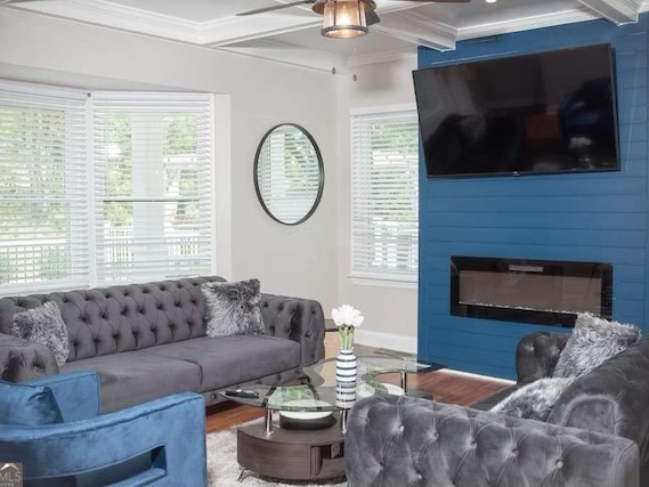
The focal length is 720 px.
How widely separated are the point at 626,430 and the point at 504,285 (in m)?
3.38

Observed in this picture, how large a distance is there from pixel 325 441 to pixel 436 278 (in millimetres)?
2808

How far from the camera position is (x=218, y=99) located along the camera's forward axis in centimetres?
596

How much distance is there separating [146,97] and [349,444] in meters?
3.98

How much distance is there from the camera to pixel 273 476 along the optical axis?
11.1 ft

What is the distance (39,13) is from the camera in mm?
4632

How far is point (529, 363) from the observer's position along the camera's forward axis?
156 inches

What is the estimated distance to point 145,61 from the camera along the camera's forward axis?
17.4 ft

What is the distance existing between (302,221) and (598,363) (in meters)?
3.79

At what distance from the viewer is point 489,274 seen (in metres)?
5.65

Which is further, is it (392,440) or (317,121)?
(317,121)

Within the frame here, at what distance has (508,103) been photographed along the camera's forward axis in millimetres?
5272

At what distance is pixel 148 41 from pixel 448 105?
229cm

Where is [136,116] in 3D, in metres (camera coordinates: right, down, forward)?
(-1.50, -1.01, 5.75)

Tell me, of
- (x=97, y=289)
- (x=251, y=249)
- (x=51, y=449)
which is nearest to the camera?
(x=51, y=449)

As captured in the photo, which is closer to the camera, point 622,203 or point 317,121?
point 622,203

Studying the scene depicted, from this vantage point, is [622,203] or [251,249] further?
[251,249]

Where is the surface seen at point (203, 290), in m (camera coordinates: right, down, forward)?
(-0.87, 0.34, 5.18)

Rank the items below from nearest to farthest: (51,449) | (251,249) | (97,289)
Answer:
(51,449) < (97,289) < (251,249)

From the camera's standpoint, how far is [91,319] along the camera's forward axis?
453 centimetres

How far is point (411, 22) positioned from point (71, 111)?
102 inches

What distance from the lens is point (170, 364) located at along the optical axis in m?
4.31

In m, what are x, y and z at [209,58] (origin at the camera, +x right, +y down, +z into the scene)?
(-0.92, -1.47, 5.76)
